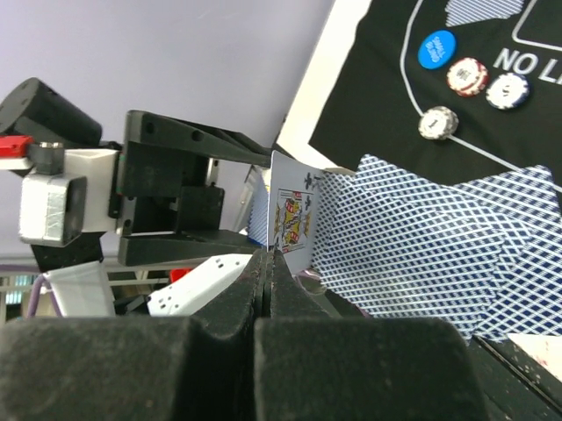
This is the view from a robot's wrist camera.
Estimate how far pixel (201, 13) lies from pixel (529, 379) in the physical scene. I need it in centimeters. Format: JSON

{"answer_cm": 67.8}

Which sits in front relative to the camera, pixel (313, 64) or pixel (252, 287)? Format: JSON

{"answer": "pixel (252, 287)"}

What distance separates pixel (291, 94) from pixel (368, 20), in centimeters? Format: JSON

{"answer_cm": 22.8}

What's the distance to pixel (201, 13) from the camera position, in centimeters? Format: JSON

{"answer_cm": 56.4}

How much distance separates the camera from pixel (529, 379), in centimeters? Format: JSON

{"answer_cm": 36.9}

How far away does pixel (22, 133) sit from the point where this was shot, in centimeters? Format: JSON

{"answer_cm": 24.7}

Where along the depth axis is pixel (291, 94), counting from the camera, in centimeters? Format: JSON

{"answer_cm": 74.4}

